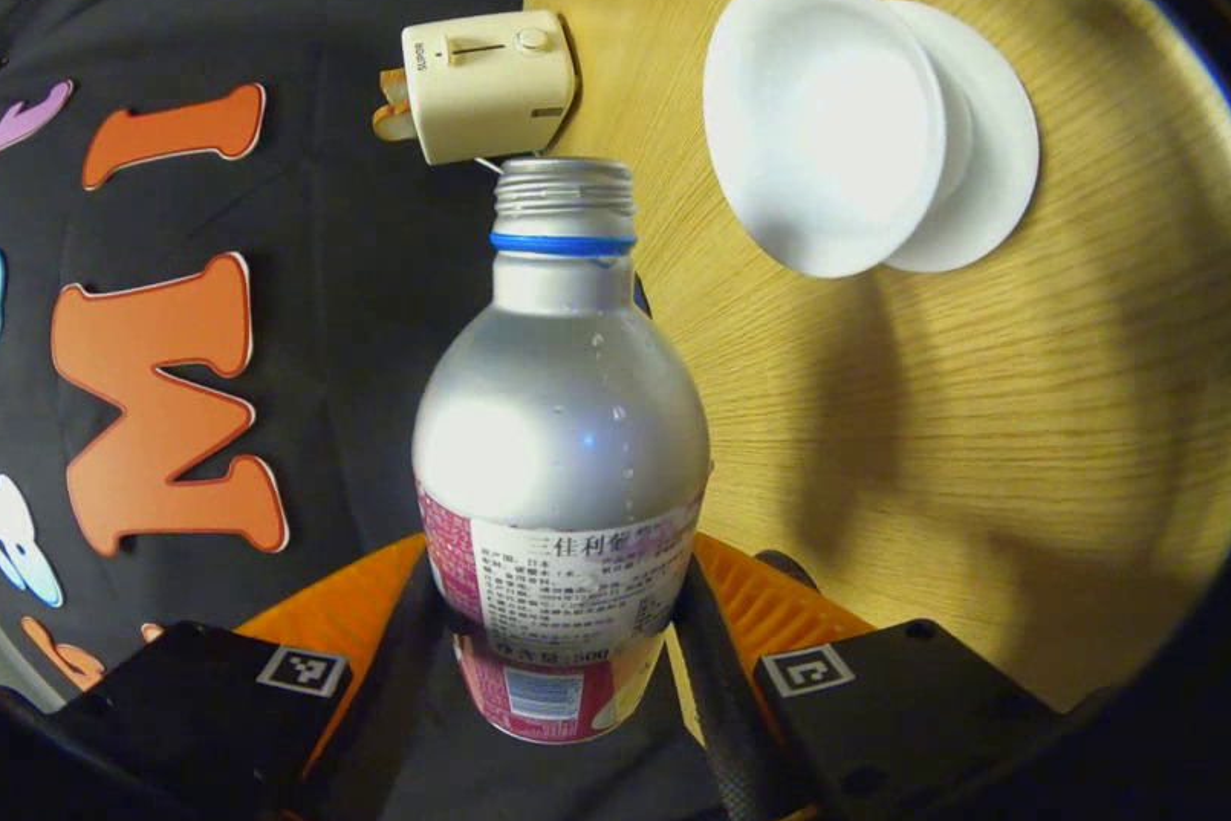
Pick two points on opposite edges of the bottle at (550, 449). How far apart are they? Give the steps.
Actual size ~ 5.6 cm
Opposite edges: (415, 472), (706, 424)
Size in pixels = sqrt((706 - 415)**2 + (472 - 424)**2) = 295 px
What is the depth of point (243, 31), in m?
0.469
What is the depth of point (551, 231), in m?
0.082
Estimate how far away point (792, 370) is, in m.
0.185
